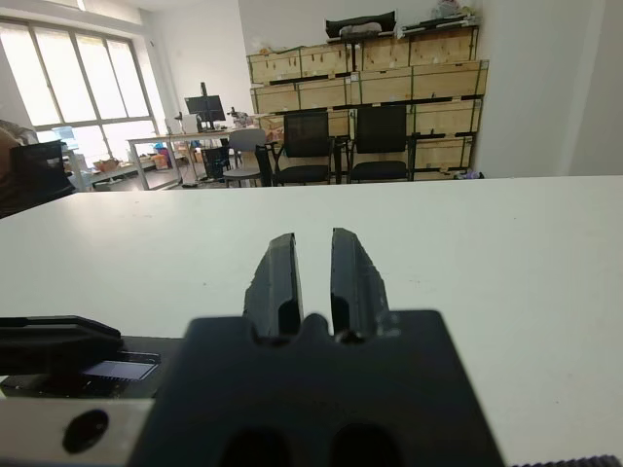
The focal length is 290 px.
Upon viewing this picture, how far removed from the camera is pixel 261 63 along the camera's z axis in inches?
103.59

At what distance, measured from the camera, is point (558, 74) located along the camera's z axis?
1960 millimetres

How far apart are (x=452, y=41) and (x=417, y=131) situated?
763 mm

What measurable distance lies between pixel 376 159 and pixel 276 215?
6.849 feet

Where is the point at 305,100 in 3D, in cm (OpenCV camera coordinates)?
(-14.9, -134.3, 260.0)

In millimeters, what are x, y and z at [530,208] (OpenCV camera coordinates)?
(331, -65, 456)

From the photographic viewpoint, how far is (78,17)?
327.6cm

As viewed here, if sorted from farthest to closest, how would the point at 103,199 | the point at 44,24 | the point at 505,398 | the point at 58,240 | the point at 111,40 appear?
the point at 111,40
the point at 44,24
the point at 103,199
the point at 58,240
the point at 505,398

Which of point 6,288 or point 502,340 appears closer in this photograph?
point 502,340

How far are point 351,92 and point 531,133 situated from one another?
142.7cm

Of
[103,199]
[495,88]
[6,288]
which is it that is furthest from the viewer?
[495,88]

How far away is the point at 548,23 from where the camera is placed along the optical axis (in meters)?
1.89

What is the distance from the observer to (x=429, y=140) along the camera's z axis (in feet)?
7.93

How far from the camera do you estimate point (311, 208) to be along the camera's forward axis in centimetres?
54.6

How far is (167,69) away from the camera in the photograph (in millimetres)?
4002

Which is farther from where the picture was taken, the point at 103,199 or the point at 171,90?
the point at 171,90

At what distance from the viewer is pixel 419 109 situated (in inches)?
92.86

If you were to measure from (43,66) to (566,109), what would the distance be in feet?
16.89

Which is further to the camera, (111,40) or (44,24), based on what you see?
(111,40)

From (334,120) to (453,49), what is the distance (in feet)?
3.67

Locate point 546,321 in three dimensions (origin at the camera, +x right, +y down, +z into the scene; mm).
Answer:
(177, 57, 226)

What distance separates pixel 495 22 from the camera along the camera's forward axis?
2.03 meters

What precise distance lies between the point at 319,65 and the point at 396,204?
2.51 m
